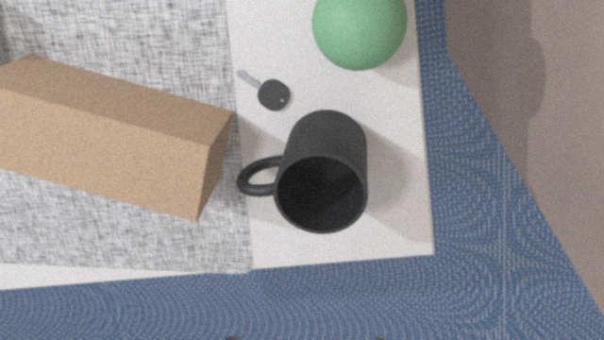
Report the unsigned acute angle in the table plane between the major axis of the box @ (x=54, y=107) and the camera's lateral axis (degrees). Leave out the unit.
14
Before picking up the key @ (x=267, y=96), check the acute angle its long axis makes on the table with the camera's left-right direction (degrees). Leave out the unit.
33
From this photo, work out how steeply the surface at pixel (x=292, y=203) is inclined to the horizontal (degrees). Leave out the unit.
90
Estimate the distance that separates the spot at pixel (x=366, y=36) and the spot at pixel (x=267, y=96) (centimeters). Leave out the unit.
12.0
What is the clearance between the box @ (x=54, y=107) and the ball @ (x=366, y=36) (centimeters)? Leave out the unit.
10.0
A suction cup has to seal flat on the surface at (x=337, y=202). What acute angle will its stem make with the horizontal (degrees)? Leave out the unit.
0
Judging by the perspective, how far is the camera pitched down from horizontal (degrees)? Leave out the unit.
61
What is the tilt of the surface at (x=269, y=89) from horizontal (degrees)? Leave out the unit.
0
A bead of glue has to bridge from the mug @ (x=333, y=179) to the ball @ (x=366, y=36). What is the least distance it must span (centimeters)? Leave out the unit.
4.8
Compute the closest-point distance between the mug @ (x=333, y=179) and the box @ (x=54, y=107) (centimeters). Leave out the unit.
2.1
